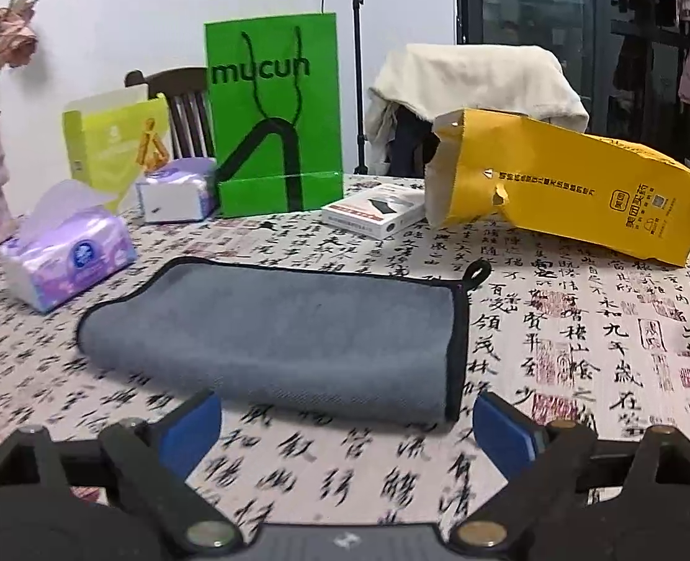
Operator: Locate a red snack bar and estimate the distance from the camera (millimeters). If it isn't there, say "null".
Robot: null
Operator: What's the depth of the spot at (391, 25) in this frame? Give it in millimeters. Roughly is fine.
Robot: about 1673 millimetres
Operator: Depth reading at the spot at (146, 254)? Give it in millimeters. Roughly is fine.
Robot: about 533 millimetres
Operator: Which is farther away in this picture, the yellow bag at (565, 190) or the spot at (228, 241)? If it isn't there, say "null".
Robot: the spot at (228, 241)
